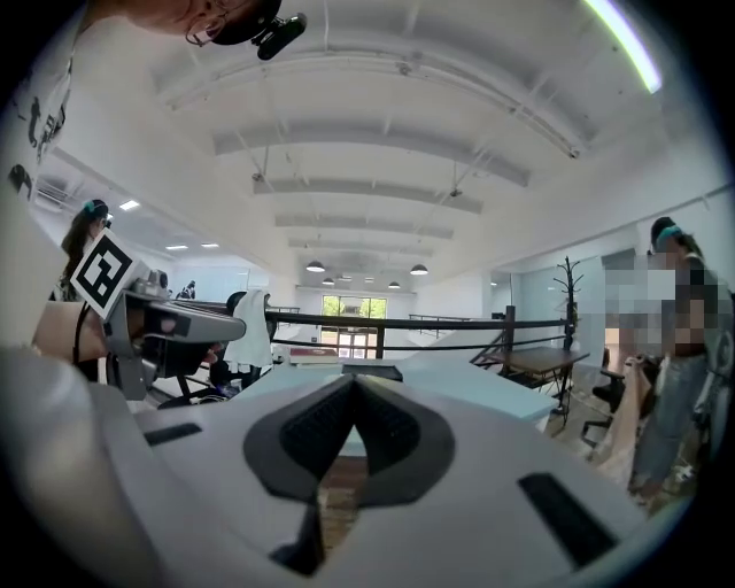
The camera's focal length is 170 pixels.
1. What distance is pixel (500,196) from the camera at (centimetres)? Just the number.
313.6
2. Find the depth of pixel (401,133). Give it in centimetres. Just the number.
211.6
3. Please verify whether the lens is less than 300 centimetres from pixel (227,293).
no
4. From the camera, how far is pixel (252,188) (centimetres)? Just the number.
333.3
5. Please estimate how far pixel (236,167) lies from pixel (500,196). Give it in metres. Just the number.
5.784
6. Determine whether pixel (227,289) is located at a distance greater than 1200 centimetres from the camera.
no
